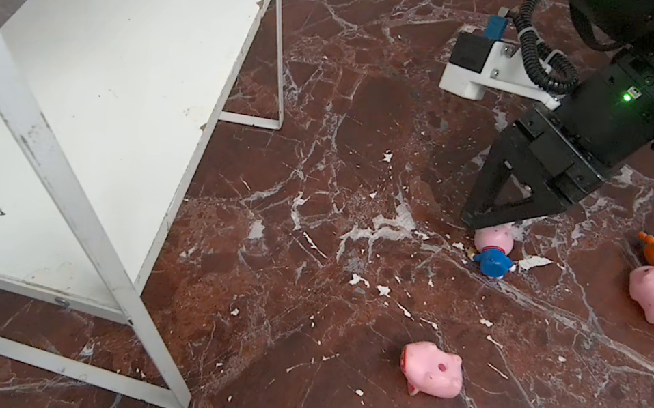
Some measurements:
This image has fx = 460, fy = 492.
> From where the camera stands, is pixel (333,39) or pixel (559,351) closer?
pixel (559,351)
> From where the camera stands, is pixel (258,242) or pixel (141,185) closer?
pixel (141,185)
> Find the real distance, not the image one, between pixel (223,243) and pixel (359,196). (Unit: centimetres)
14.0 cm
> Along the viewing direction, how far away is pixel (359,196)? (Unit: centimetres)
46.0 cm
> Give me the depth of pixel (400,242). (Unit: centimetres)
43.4 cm
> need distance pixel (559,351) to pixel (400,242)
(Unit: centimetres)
14.0 cm
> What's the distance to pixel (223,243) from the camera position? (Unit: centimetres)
42.0 cm
